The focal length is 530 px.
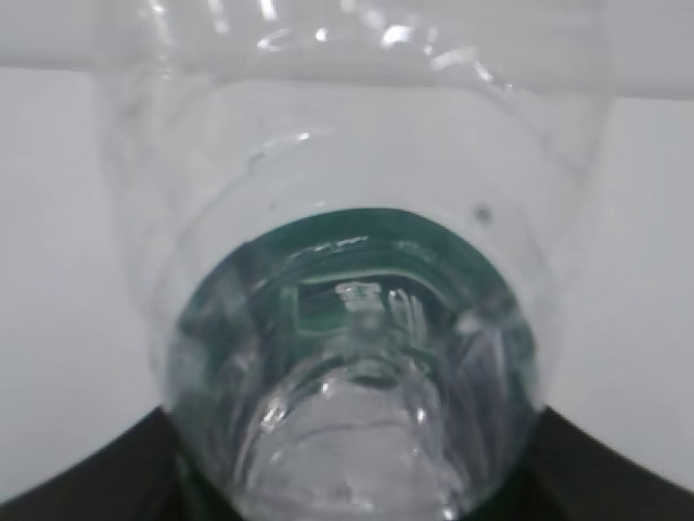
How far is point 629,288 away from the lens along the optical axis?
233 mm

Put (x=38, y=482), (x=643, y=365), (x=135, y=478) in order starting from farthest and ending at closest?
(x=643, y=365) > (x=38, y=482) > (x=135, y=478)

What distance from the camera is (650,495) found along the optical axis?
0.062 m

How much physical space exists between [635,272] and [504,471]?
7.71 inches

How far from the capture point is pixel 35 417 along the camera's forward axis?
0.591ft

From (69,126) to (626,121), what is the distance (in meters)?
0.361

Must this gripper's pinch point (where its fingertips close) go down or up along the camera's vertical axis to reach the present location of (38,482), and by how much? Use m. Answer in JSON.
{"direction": "down", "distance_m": 0.049}

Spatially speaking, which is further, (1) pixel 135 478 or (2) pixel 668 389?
(2) pixel 668 389

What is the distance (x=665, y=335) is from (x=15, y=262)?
0.276 meters

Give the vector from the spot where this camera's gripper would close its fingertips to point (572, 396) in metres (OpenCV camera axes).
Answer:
(0.080, 0.030, 0.068)

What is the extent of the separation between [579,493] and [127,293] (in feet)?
0.673

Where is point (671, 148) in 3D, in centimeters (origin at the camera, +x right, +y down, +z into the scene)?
(19.9, -5.7, 33.1)

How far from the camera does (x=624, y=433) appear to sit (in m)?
0.178

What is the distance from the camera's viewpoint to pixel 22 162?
30.3 centimetres

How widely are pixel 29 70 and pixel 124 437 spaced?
0.412 meters

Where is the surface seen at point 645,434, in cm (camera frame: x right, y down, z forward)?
(9.8, 6.4, 17.8)

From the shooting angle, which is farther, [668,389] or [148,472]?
[668,389]

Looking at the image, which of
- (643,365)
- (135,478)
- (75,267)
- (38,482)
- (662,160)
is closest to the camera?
(135,478)

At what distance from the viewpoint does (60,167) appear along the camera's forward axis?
30.0 cm

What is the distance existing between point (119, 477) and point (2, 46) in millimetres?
469

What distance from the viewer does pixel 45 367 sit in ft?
0.644

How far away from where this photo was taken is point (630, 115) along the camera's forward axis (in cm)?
36.6

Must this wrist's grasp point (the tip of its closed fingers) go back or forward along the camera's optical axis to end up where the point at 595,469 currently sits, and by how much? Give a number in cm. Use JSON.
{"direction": "back", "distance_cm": 5.3}

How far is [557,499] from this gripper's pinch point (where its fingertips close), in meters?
0.065

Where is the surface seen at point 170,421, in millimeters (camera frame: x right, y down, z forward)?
(-28, 28, 84)

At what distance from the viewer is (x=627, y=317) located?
0.219 m
